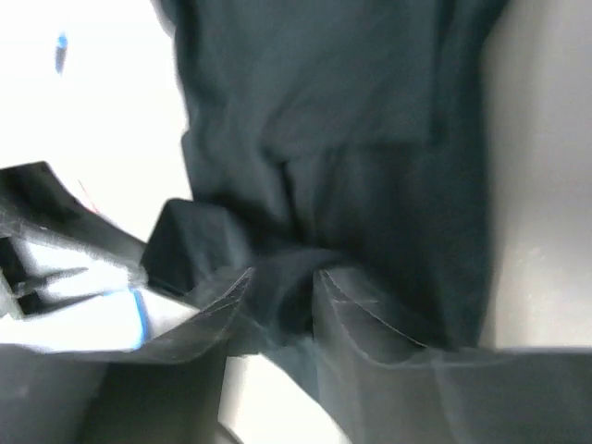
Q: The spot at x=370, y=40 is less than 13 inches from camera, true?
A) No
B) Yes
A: B
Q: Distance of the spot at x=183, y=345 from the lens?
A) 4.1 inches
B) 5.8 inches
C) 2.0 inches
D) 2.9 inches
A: D
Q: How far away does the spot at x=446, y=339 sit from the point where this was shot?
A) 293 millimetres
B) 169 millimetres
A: B
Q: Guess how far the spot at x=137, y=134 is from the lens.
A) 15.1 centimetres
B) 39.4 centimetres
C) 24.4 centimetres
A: B
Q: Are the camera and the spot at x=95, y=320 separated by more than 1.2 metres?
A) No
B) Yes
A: A
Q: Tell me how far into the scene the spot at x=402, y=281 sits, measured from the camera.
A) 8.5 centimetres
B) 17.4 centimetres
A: B
